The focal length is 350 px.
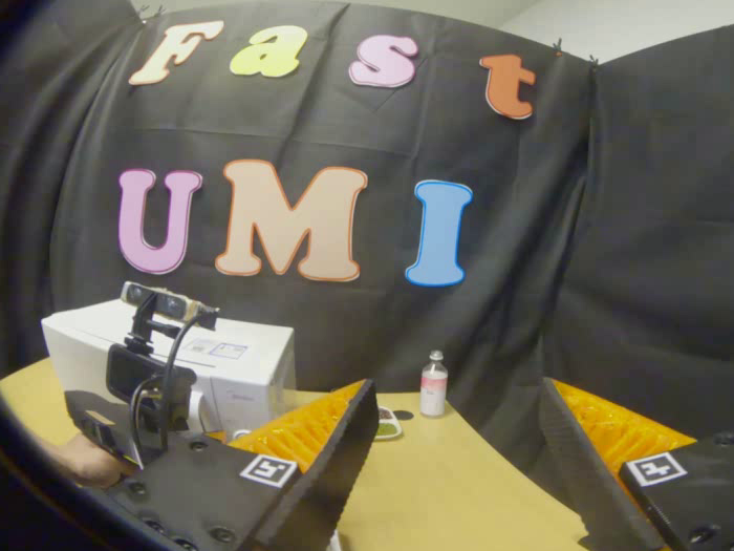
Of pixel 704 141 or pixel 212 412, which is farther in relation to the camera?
pixel 704 141

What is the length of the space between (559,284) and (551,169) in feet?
1.409

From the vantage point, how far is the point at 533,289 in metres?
0.960

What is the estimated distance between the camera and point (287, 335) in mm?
662

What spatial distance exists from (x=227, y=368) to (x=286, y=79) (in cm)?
94.2

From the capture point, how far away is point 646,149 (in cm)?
66.5

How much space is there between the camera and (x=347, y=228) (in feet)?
3.012

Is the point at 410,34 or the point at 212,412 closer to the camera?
the point at 212,412

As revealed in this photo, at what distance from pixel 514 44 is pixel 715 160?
37.54 inches

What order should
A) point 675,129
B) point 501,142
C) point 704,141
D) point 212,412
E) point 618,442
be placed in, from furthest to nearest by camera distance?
point 501,142, point 675,129, point 704,141, point 212,412, point 618,442

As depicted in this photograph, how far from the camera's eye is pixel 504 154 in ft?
3.103

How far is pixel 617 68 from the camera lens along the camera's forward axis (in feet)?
2.565

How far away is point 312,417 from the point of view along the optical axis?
0.399 feet

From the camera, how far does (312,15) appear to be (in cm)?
89.0

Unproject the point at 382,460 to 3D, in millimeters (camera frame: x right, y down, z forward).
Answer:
(0, 414, 586)

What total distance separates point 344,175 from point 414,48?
0.614m

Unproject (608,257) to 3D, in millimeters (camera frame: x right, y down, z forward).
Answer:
(662, -43, 769)

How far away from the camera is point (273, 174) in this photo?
899 mm

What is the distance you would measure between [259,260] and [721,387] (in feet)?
3.853

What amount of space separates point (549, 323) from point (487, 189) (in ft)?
1.731

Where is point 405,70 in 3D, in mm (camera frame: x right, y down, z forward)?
(81, -772, 951)

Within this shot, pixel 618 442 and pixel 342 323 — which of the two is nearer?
pixel 618 442

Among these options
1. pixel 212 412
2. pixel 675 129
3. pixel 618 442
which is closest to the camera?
pixel 618 442
